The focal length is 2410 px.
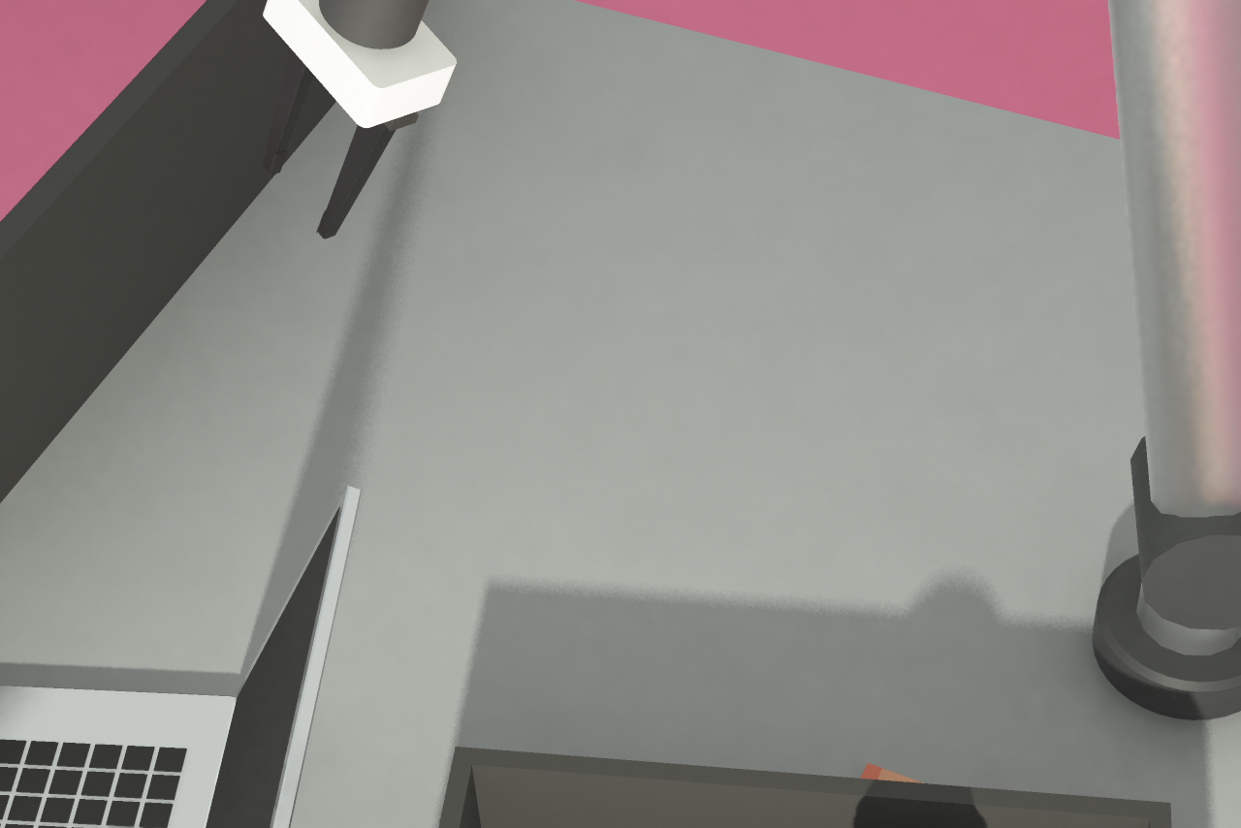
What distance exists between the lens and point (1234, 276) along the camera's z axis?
116.9cm

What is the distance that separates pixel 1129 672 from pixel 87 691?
1.993ft

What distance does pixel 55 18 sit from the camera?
11.298ft

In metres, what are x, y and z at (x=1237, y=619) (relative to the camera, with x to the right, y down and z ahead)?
(0.340, 0.113, 1.330)

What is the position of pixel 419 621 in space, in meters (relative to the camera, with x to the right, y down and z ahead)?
(-0.122, 0.126, 1.461)

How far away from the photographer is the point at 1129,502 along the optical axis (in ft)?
4.93

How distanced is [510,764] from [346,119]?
2.161 feet

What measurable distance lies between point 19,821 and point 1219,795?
67.5 cm

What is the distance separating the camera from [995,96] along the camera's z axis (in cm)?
324.1

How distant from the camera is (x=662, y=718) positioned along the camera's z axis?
140.5 cm

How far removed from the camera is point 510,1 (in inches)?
74.07

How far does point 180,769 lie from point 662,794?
0.942 ft

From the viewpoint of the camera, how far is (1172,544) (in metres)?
1.29

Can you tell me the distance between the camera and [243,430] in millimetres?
1577

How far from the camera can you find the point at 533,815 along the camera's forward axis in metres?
1.32

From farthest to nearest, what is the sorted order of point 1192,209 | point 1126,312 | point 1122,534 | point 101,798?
point 1126,312
point 1122,534
point 101,798
point 1192,209

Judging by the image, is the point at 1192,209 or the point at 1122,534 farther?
the point at 1122,534

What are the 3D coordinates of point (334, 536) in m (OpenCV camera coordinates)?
(-0.148, 0.064, 1.250)

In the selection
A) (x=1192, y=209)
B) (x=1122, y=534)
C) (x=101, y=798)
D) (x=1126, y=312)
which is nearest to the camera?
(x=1192, y=209)

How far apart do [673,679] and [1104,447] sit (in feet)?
1.08

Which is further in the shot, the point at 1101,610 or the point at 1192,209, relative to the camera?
the point at 1101,610

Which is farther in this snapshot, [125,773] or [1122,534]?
[1122,534]

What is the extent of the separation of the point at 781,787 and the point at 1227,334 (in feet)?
1.08
